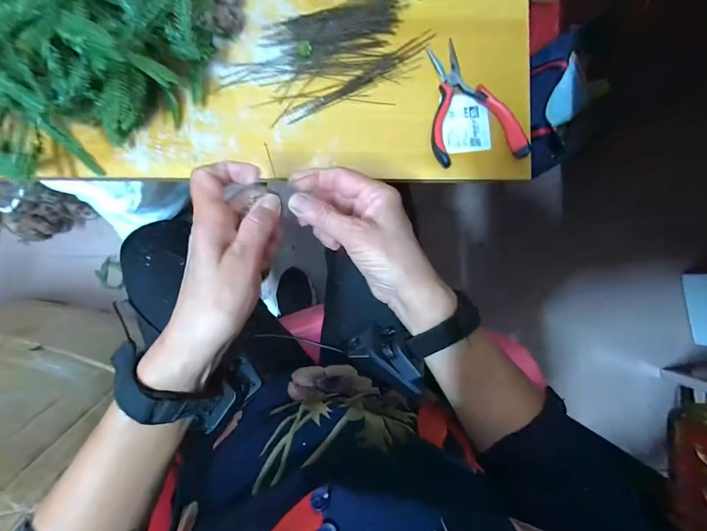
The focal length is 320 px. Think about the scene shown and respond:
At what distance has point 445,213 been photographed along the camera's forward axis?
854 millimetres

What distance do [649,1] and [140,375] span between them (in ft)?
2.93

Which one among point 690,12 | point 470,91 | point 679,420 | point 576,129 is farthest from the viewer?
point 576,129

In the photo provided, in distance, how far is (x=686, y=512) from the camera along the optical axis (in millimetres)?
247

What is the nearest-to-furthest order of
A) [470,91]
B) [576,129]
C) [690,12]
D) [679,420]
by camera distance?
[679,420] → [470,91] → [690,12] → [576,129]

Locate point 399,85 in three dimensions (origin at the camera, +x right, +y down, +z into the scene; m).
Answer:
(0.048, -0.186, 0.333)

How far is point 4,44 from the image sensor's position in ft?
0.80

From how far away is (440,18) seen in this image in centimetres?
33.2

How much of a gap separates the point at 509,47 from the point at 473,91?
0.212ft

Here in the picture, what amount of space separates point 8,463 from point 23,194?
22.77 inches

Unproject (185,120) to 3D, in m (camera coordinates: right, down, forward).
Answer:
(-0.171, -0.147, 0.326)

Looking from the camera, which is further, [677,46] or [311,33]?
[677,46]

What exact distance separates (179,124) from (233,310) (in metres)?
0.23

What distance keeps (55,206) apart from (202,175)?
791mm

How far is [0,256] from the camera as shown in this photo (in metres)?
0.80

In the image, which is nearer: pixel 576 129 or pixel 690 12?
pixel 690 12

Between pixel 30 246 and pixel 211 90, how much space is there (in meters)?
0.85

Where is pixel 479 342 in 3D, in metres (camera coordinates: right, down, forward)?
(0.097, 0.059, 0.247)

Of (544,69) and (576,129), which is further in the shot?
(576,129)

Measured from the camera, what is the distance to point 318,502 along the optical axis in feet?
0.63

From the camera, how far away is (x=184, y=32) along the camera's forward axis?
284 mm

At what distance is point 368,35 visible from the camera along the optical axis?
1.089 feet

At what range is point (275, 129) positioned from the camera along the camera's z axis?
0.33m
